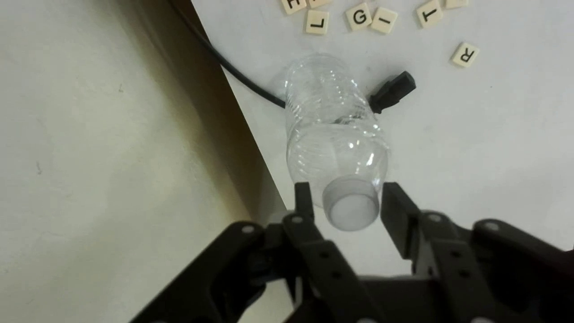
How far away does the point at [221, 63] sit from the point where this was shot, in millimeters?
308
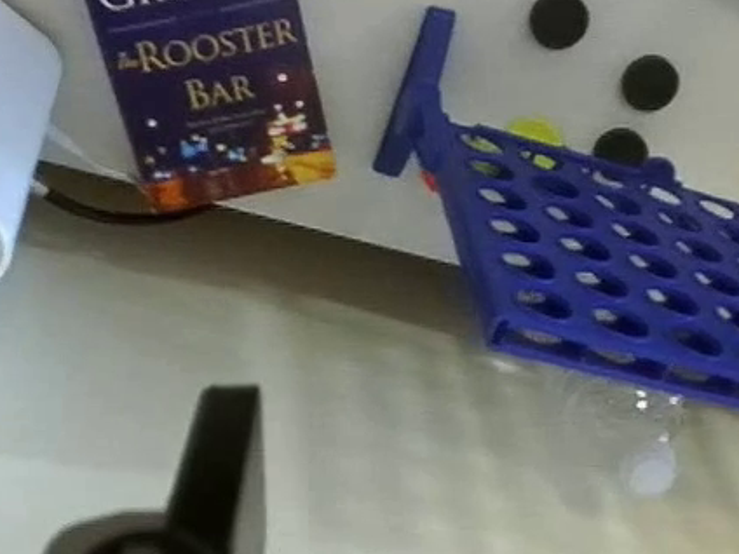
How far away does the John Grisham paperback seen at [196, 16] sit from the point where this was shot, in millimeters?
652
